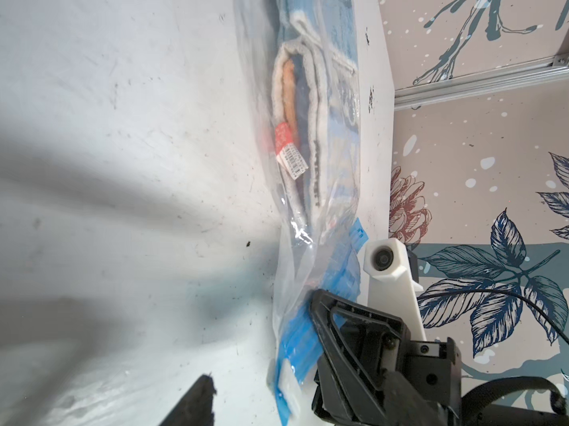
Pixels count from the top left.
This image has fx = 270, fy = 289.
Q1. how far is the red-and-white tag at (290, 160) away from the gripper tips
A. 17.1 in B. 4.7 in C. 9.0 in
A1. B.

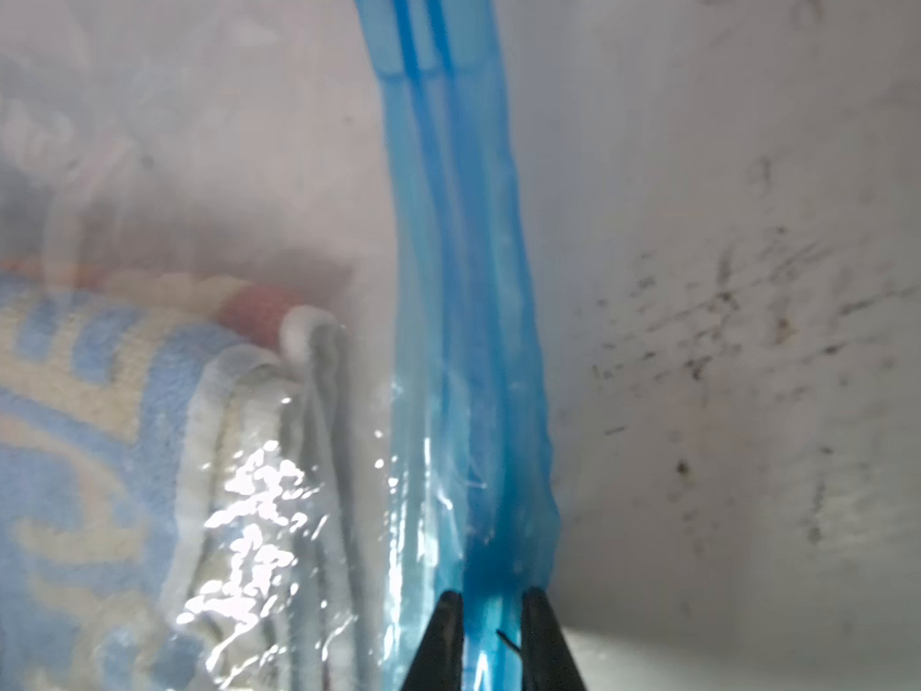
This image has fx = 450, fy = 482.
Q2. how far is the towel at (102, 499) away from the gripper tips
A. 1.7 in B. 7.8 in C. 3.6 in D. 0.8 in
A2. C.

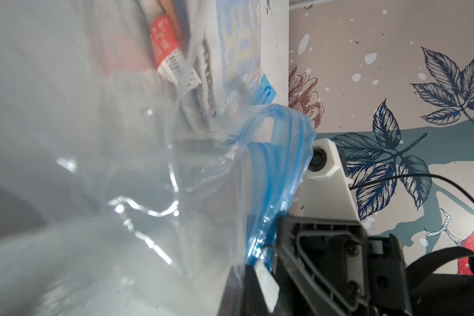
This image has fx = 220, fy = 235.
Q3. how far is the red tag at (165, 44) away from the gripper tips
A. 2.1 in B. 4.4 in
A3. B.

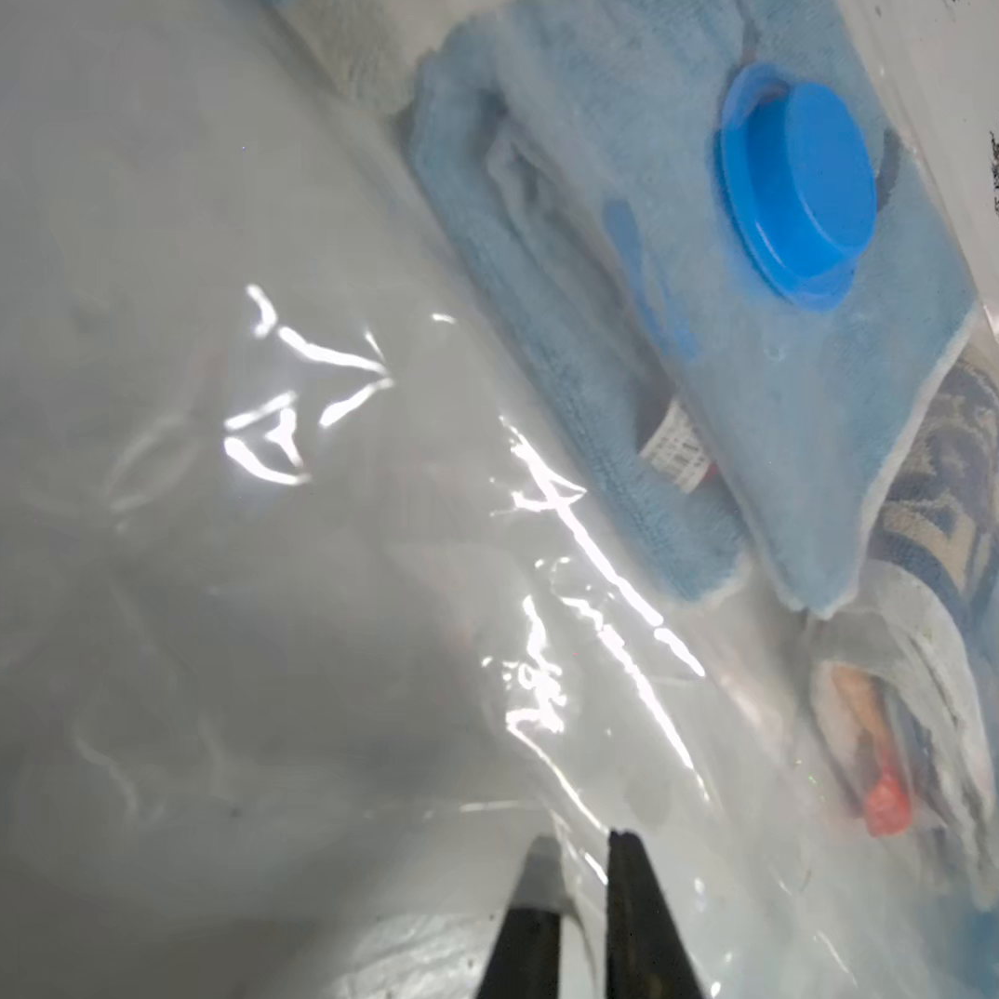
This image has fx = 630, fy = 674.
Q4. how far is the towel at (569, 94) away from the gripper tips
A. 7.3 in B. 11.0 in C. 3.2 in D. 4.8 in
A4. D.

